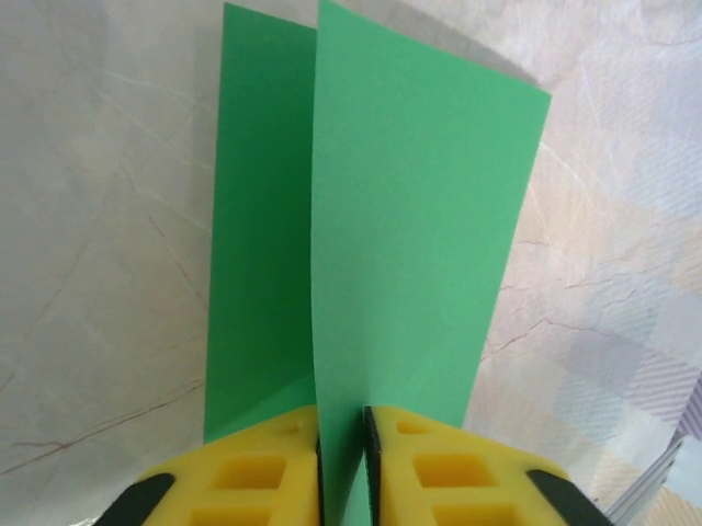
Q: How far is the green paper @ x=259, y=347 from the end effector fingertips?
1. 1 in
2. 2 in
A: 1.
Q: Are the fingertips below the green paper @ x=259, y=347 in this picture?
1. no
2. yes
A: 2.
